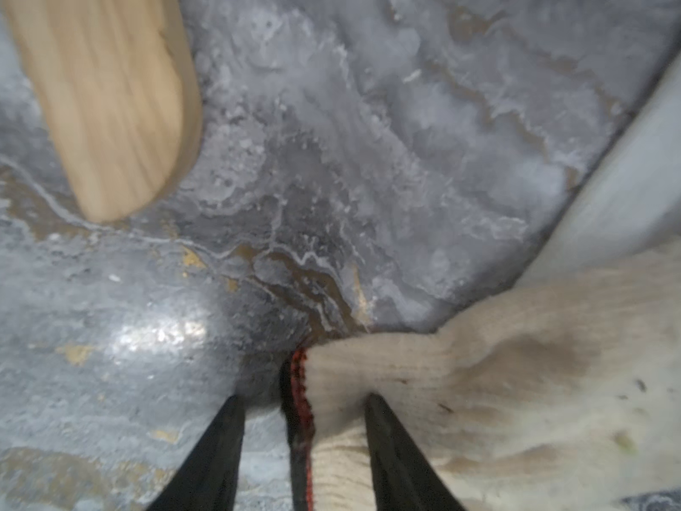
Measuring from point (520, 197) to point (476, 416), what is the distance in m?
0.06

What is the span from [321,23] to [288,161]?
3.2 centimetres

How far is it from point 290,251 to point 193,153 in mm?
35

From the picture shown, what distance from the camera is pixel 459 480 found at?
104 millimetres

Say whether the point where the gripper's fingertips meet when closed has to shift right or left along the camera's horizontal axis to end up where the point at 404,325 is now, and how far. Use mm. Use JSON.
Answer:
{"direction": "right", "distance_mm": 32}

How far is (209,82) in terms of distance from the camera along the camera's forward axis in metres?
0.07

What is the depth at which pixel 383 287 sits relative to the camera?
0.09 metres

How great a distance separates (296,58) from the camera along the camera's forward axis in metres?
0.07

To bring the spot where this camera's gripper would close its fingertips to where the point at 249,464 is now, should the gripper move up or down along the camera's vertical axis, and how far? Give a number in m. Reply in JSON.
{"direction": "down", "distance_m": 0.026}

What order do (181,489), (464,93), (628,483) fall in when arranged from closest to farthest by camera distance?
(181,489), (464,93), (628,483)

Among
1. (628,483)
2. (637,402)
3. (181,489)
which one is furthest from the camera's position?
(628,483)

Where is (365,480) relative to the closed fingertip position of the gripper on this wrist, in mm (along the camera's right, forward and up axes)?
(19, 7, -24)

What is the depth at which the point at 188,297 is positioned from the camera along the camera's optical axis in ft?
0.27

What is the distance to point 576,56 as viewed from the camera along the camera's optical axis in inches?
3.39

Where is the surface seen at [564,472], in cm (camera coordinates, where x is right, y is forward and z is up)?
(7.8, 11.4, -7.2)

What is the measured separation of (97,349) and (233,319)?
0.04 metres

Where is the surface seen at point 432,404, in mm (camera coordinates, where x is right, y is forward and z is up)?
(28, 95, -44)

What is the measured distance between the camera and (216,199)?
75 millimetres

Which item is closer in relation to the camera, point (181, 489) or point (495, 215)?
point (181, 489)

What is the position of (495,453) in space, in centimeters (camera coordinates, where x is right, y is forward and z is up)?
(4.8, 9.9, -5.8)

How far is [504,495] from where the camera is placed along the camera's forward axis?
0.367 feet

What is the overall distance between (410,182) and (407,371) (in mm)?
54

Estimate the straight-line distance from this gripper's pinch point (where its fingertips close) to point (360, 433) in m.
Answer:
0.02

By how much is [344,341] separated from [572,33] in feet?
0.33

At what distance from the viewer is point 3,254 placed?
67 millimetres

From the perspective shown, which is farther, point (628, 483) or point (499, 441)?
point (628, 483)
